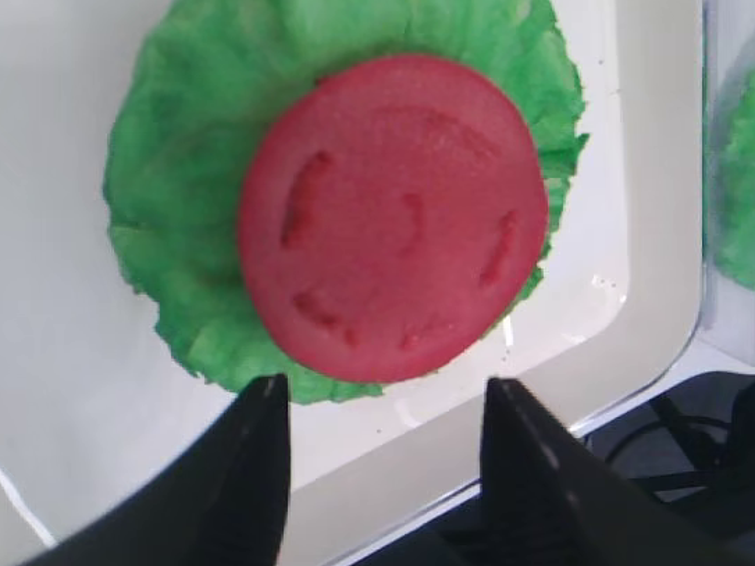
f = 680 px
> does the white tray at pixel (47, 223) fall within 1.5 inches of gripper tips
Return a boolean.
False
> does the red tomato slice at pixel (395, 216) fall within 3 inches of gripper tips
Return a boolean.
True
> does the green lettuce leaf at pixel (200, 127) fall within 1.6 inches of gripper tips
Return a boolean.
False
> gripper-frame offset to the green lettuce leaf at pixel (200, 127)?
Left: 1.5 inches / up: 1.6 inches / forward: 1.6 inches
